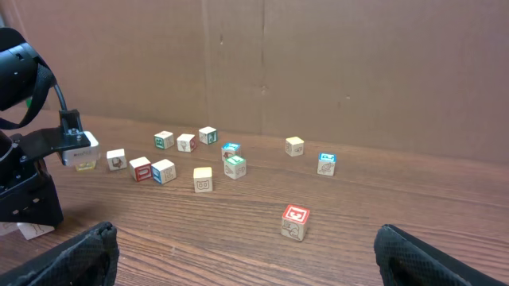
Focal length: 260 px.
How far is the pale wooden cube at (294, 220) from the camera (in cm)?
33.1
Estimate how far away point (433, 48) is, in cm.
48.3
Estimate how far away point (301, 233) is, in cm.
32.7
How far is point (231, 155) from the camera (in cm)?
50.9
